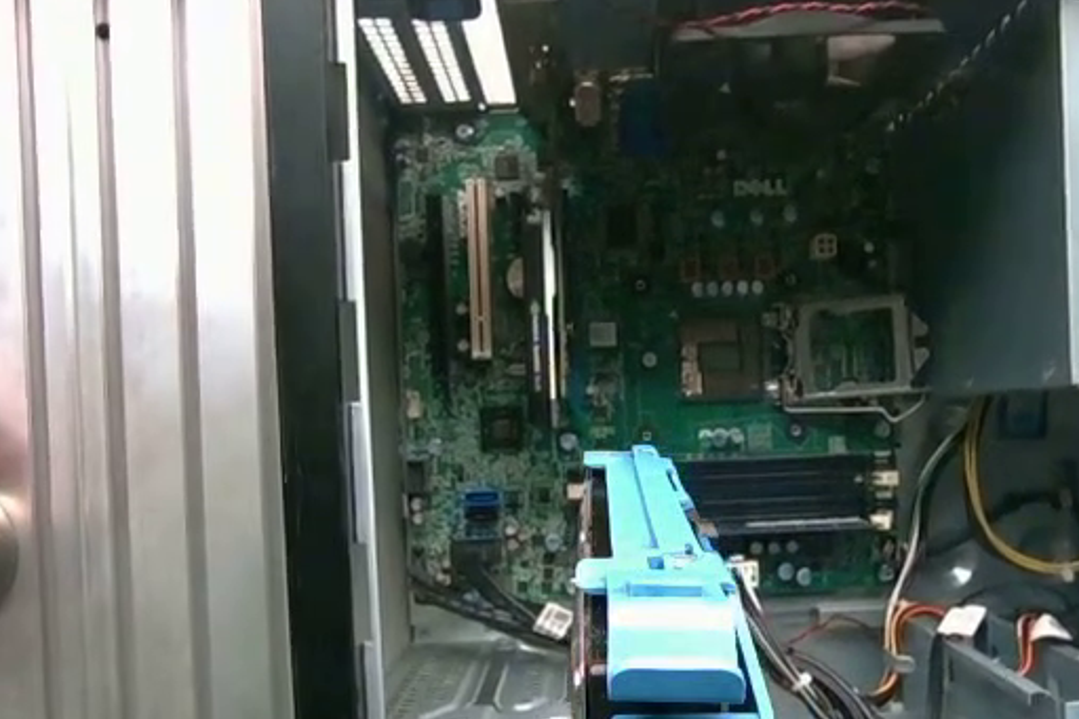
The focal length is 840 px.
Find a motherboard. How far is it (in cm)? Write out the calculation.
Location: (612, 289)
Opposite edges: (404, 363), (912, 345)
Size in pixels = √((912 − 404)² + (363 − 345)²) = 508 px
Physical size ≈ 24.4 cm
Depth = focal length × physical size ÷ size in pixels = 840 × 24.4 ÷ 508 = 40.3 cm
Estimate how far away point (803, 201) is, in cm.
41.3
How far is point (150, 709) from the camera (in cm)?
43.4
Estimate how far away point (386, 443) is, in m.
0.381
